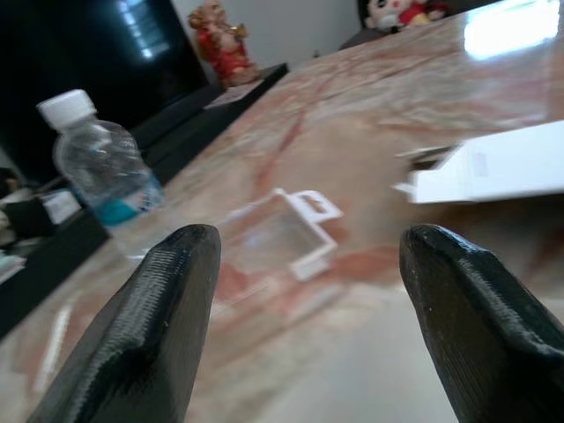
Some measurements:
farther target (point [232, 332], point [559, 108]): Point [559, 108]
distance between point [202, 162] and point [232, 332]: 32.2 centimetres
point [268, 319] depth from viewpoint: 19.7 centimetres
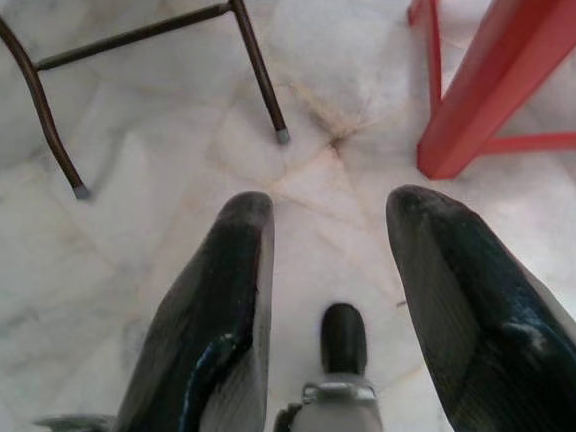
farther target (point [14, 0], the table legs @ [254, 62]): Point [14, 0]
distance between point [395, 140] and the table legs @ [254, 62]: 27.8 centimetres
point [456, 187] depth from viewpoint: 66.6 centimetres
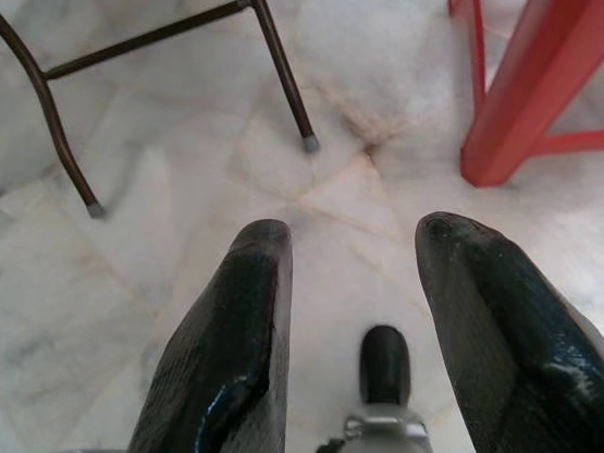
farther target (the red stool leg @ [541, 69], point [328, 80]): Point [328, 80]
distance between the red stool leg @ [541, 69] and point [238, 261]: 43.5 centimetres
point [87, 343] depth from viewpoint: 77.5 centimetres
